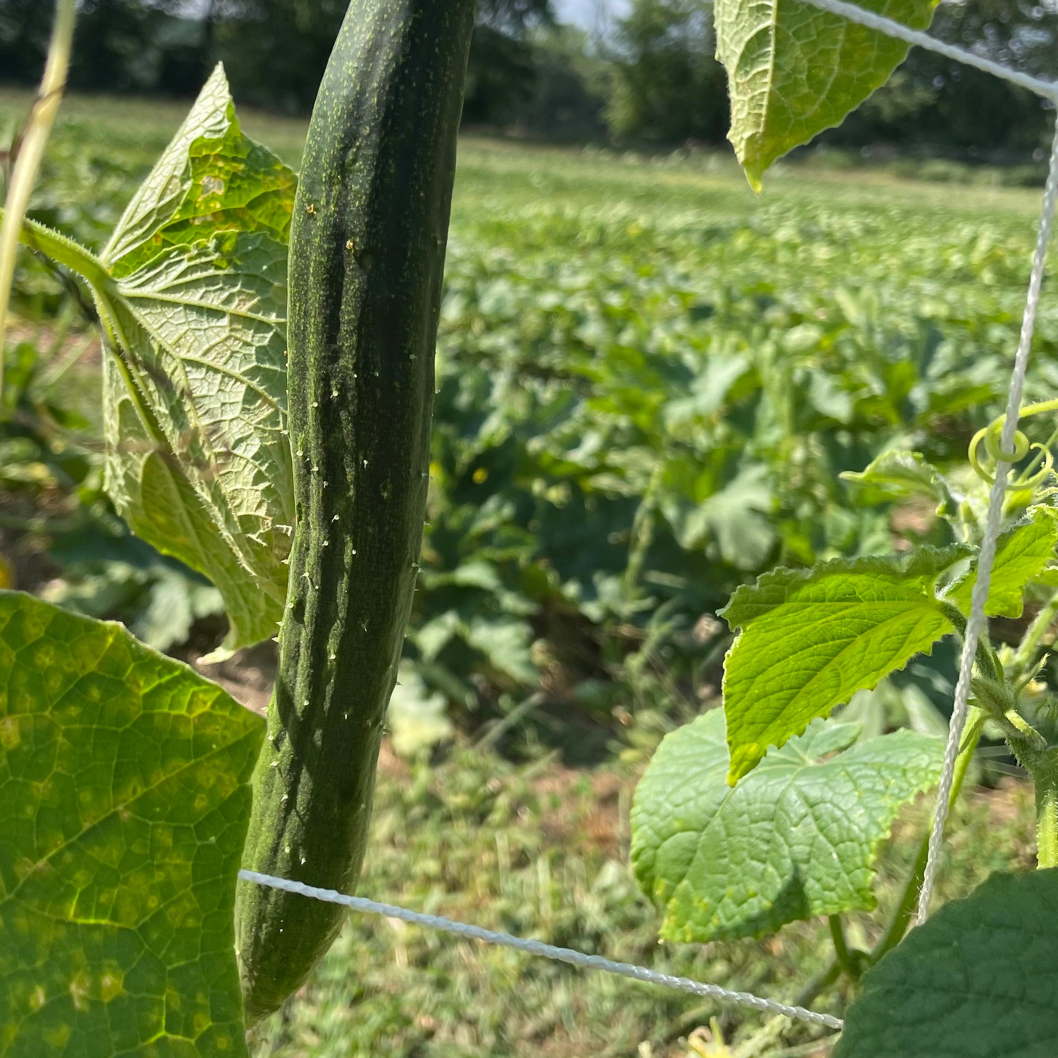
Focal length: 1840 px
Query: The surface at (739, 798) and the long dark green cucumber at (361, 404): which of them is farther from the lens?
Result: the surface at (739, 798)
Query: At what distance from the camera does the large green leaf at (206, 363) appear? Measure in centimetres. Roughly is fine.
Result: about 42 centimetres
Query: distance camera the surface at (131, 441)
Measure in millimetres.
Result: about 446 millimetres
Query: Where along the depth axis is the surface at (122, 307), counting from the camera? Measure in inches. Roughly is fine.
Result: about 17 inches
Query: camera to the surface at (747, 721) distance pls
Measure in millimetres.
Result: about 387 millimetres
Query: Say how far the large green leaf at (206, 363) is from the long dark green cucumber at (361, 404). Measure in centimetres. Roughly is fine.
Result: about 6 centimetres
